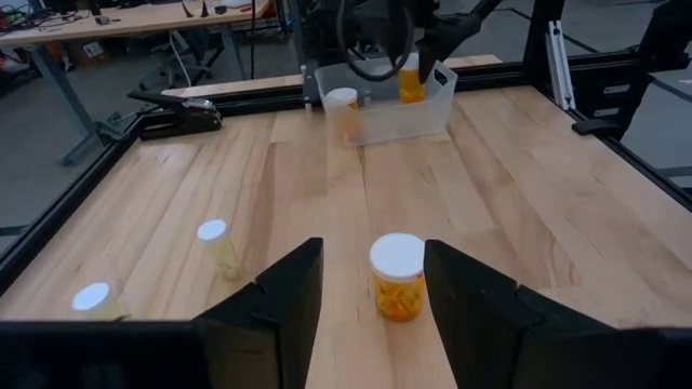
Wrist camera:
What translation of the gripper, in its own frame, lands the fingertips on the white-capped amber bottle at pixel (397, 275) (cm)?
Right: 2.5 cm; down: 8.3 cm; forward: 12.3 cm
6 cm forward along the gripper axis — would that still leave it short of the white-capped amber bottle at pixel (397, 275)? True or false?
True
